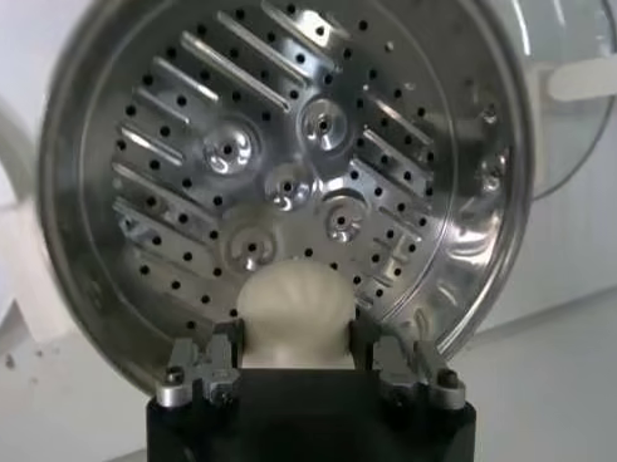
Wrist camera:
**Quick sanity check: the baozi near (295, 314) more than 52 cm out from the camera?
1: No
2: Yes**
1

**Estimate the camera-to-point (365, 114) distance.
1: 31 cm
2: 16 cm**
1

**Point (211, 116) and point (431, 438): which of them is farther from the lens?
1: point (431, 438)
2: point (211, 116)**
2

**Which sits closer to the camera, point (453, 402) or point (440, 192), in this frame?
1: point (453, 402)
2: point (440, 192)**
1

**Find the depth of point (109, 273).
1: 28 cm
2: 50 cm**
1

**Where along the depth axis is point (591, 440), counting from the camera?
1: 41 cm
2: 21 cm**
1

